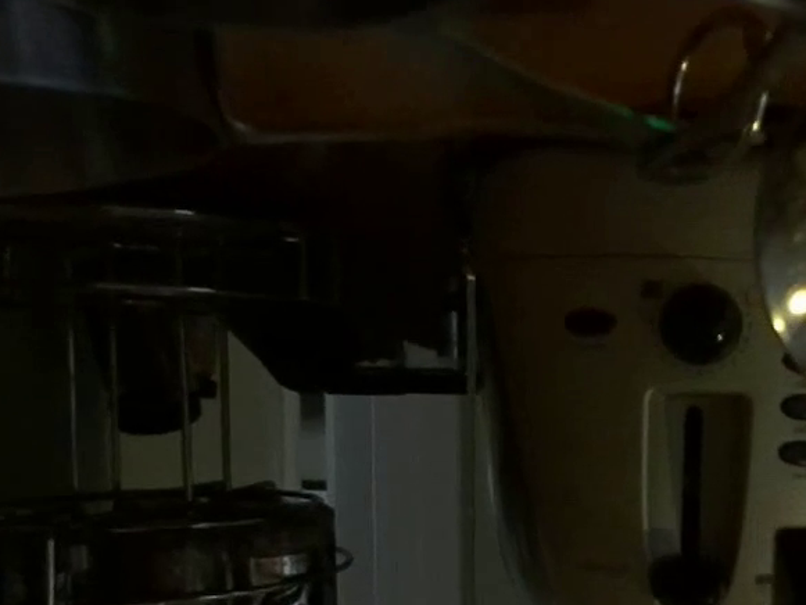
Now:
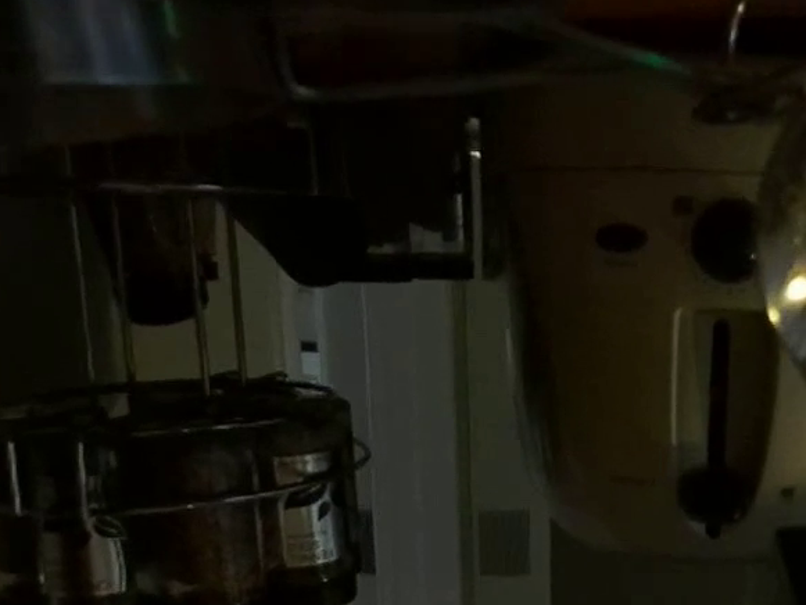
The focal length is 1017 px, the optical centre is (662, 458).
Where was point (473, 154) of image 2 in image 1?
[469, 278]
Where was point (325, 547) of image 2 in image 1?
out of view
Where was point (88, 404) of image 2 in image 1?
[68, 506]
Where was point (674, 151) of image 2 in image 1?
[641, 238]
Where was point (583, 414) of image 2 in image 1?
[554, 501]
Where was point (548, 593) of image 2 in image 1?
out of view
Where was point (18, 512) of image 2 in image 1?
out of view
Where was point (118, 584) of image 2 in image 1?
out of view
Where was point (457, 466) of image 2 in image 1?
[459, 603]
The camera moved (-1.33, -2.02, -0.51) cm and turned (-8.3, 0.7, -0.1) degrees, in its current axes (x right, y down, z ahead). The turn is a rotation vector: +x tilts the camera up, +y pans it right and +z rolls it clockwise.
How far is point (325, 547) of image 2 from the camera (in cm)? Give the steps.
Same point in image 1: out of view, so can't triangulate
Depth ≈ 46.3 cm
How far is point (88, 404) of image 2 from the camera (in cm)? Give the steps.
Same point in image 1: (68, 506)
Lens distortion: small
Corrected for the turn = (68, 506) rotated by (8.3, -0.7, 0.1) degrees = (49, 357)
Disparity in y = 357 - 404 = -47 px
Pixels from centre = 357 - 458 = -101 px
Depth = (focal length · move down - pixels from centre · move ahead) / disparity = (1017 · (-2.02) - (-101) · (-0.51)) / (-47) = (-2054.34 - 51.51) / (-47) = -2105.85 / (-47) = 44.8 cm
